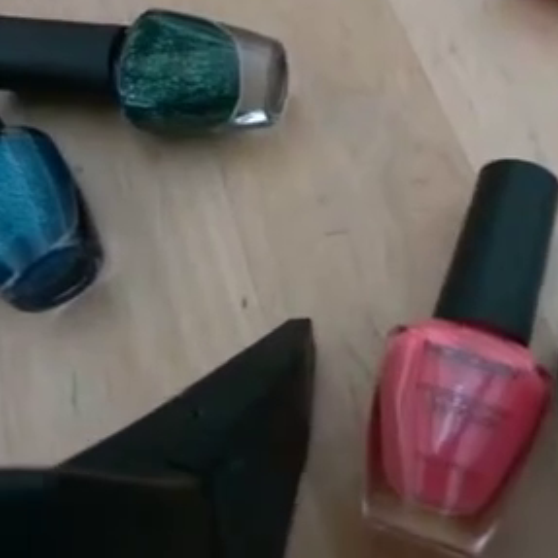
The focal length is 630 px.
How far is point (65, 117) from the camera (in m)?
0.116
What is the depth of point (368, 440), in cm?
9.0
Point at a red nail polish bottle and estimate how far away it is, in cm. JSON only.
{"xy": [461, 393], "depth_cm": 8.4}
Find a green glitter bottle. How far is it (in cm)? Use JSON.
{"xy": [189, 72], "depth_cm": 10.9}
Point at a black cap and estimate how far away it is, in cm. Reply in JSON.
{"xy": [492, 286], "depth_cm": 9.2}
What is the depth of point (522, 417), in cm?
8.5
